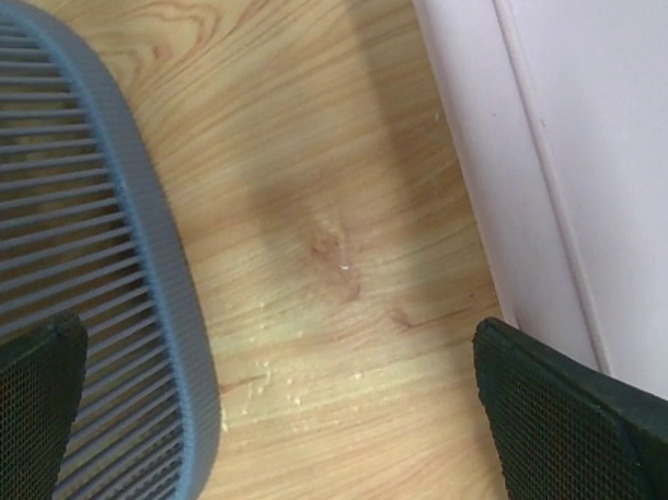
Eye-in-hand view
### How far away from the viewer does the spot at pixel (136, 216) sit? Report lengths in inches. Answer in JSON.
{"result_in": 8.8}

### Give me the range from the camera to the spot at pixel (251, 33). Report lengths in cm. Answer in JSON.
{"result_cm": 22.2}

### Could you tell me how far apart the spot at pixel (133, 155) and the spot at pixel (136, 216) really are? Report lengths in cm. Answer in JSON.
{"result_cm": 2.3}

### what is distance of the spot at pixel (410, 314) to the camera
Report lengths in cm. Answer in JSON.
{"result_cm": 22.6}

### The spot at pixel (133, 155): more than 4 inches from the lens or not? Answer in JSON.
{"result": true}

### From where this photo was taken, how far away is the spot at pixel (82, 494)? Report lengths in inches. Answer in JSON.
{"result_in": 7.3}

